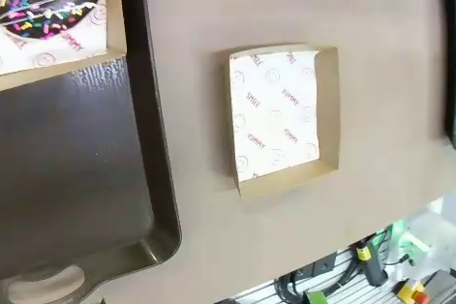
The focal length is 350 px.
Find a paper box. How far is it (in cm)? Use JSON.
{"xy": [285, 94], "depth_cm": 36.0}
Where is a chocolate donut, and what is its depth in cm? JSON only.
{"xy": [29, 13], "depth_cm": 19.7}
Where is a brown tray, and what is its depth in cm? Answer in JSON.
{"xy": [40, 179], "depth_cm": 28.2}
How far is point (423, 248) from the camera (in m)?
0.76
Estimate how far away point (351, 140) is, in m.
0.42
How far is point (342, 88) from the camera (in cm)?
39.0
